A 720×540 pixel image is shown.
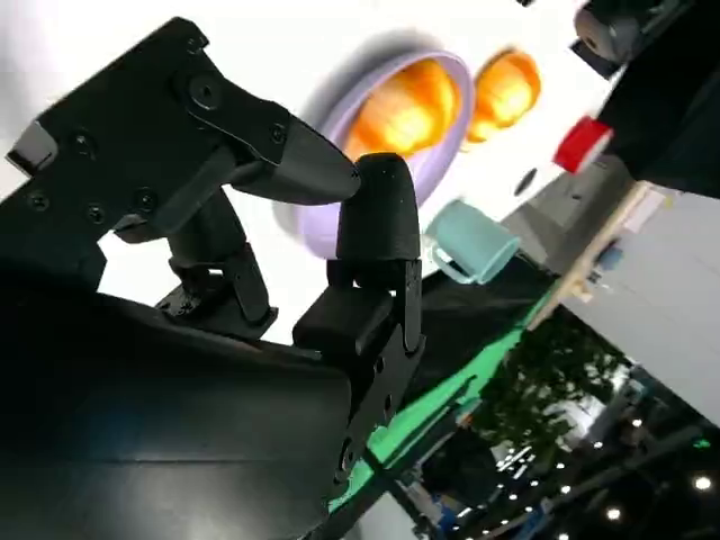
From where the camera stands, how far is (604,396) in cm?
403.8

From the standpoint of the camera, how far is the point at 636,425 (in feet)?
15.395

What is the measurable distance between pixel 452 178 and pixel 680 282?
2081mm

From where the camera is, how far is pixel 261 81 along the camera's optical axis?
0.248 m

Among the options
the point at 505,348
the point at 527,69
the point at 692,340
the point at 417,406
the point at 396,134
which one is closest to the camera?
the point at 396,134

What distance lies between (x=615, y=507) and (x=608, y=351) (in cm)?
214.6

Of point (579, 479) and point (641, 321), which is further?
point (579, 479)

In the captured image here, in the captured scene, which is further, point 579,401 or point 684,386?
point 579,401

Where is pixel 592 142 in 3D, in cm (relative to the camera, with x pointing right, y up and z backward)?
(38.1, 21.8, -72.0)

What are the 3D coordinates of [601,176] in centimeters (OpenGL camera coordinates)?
(113.2, 46.4, -205.9)

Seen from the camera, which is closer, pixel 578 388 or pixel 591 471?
pixel 578 388

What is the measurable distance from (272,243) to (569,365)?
13.894 ft

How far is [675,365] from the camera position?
237.0 centimetres

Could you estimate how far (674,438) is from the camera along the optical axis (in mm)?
4485

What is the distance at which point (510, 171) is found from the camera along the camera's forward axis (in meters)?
0.656

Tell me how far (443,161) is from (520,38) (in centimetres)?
13.9

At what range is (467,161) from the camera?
1.713ft

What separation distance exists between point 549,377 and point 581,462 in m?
1.752

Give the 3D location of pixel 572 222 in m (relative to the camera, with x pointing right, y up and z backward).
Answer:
(1.039, 0.257, -2.158)

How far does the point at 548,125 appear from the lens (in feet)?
2.104

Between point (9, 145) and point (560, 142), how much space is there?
29.98 inches

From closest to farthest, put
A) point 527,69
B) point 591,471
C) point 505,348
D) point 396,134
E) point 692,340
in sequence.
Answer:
1. point 396,134
2. point 527,69
3. point 505,348
4. point 692,340
5. point 591,471

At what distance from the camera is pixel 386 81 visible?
298 millimetres
